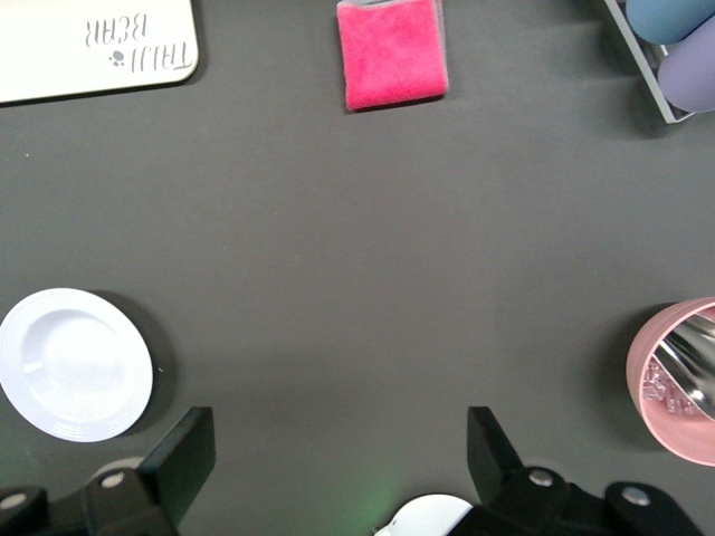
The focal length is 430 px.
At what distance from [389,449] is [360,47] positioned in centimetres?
52.3

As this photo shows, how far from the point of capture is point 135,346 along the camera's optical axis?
57.5 centimetres

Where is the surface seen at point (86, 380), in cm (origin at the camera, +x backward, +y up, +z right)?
(-61.1, -15.8, -39.1)

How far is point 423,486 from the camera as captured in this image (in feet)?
2.00

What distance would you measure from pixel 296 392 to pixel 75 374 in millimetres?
319

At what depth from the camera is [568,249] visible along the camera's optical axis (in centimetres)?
54.1

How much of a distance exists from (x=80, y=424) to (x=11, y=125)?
417 mm

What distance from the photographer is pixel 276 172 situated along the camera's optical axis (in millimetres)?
550

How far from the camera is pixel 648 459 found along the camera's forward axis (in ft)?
1.89

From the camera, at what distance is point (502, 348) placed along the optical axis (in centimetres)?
56.9

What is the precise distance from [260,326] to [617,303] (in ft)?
1.53

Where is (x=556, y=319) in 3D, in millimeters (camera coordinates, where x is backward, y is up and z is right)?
(-557, -65, 253)

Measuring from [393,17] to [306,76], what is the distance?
12.2 centimetres

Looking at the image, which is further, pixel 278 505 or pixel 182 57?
pixel 278 505

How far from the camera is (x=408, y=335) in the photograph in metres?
0.57

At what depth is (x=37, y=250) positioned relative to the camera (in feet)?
1.95

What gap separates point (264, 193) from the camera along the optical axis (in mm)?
556

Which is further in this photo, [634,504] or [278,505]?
[278,505]

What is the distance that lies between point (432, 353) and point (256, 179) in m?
0.32

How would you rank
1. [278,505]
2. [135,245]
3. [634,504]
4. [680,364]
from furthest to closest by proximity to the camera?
[278,505], [135,245], [680,364], [634,504]

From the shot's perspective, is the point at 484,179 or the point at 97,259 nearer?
the point at 484,179

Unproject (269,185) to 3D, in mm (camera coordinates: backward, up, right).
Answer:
(-553, 107, -117)

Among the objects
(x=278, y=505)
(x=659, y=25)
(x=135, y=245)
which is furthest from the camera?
(x=278, y=505)
